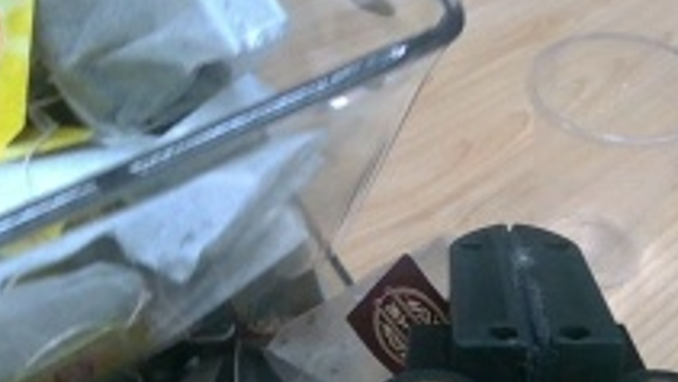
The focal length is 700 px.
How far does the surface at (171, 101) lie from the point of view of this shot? 13.5cm.
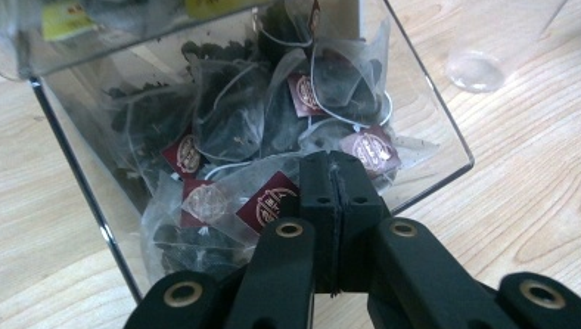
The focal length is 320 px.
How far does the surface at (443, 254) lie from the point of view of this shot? 6.4cm.
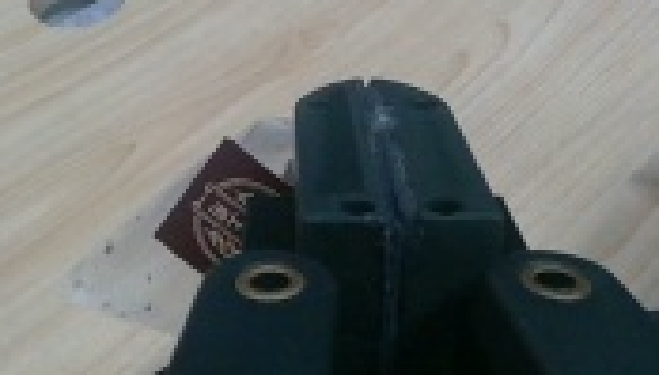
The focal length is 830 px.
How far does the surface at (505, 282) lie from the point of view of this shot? 7.6cm.
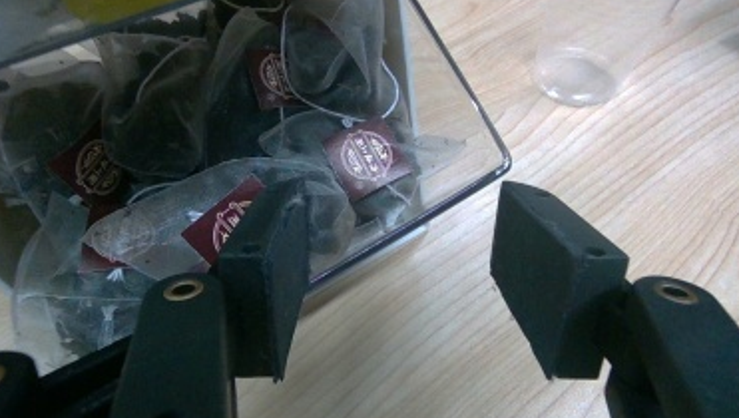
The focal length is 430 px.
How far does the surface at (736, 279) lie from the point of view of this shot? 18.0cm.
